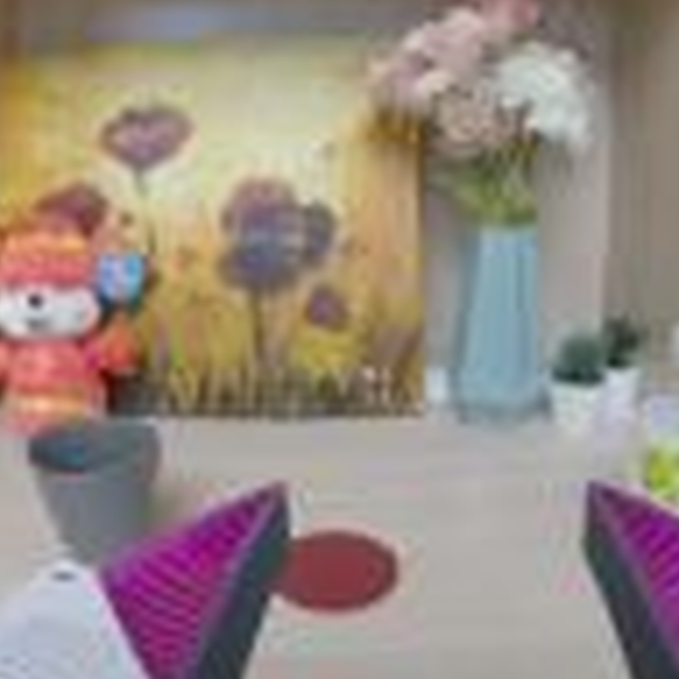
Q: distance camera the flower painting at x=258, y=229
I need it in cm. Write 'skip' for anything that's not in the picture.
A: Maybe 62.2 cm.
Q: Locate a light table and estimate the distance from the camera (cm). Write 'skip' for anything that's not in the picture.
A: x=449, y=633, 34.8 cm
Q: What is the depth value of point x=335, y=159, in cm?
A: About 61.4 cm from the camera.
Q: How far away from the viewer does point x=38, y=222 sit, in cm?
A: It's roughly 55.2 cm from the lens.
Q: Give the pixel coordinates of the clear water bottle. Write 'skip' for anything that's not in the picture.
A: skip
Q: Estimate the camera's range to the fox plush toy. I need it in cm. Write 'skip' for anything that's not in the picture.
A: Estimated at 53.8 cm.
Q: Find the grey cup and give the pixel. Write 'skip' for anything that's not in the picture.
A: x=102, y=491
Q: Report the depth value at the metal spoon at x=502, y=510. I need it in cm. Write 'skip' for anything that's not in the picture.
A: skip
